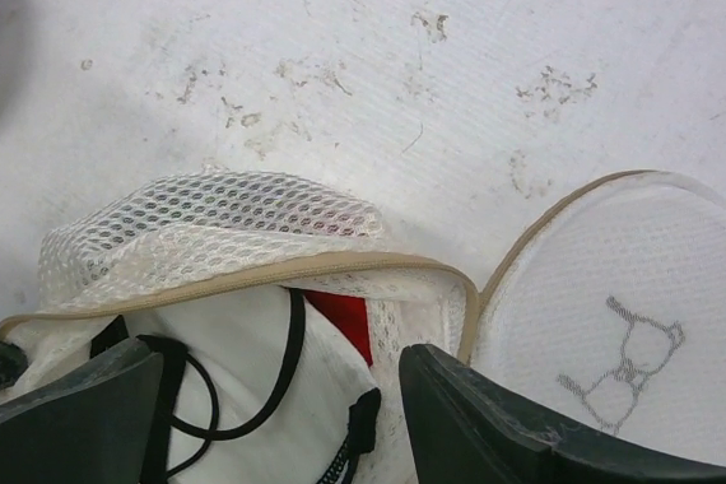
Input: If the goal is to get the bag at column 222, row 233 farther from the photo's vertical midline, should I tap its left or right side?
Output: right
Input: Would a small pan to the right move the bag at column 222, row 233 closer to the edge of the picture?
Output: yes
